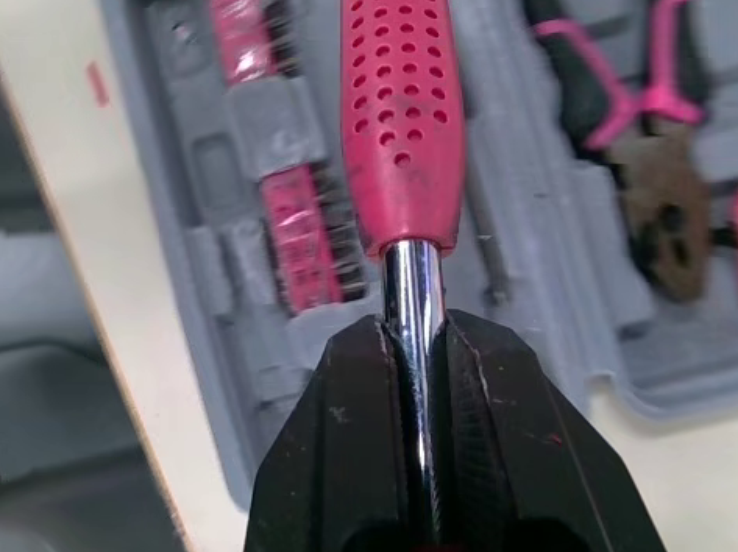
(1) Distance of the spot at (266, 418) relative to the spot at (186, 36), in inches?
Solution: 5.3 in
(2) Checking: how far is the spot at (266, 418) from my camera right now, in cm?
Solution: 20.4 cm
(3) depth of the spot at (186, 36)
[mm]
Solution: 210 mm
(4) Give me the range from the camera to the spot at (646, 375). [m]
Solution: 0.192 m
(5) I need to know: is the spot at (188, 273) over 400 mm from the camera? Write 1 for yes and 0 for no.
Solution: 0
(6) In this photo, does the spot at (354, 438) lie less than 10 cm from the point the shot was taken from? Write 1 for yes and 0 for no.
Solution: 1
